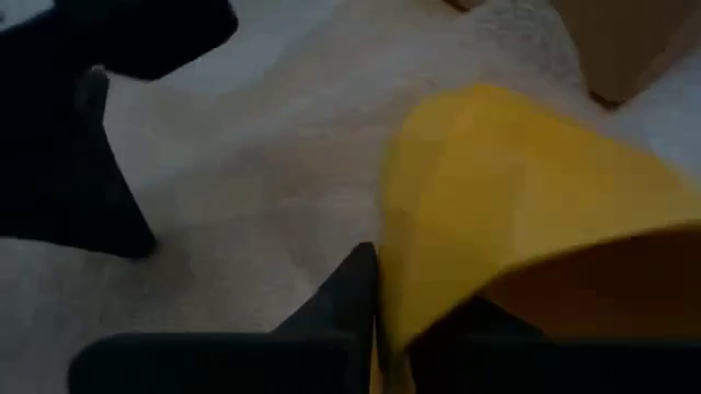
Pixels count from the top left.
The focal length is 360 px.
Does the point at (x=228, y=91) or the point at (x=128, y=208) sit farther from the camera?
The point at (x=228, y=91).
At what distance from the camera does the point at (x=431, y=73) appear?
22.9cm.
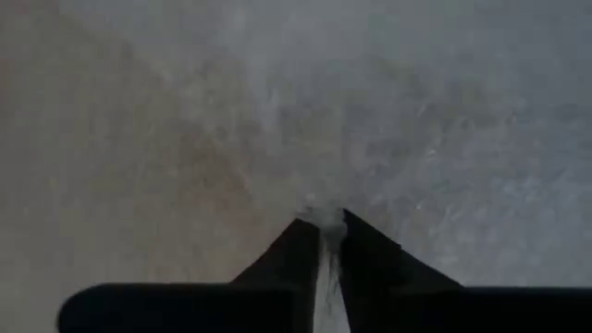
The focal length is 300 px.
At what distance from the camera does the point at (x=186, y=137) appear?
11.1cm.
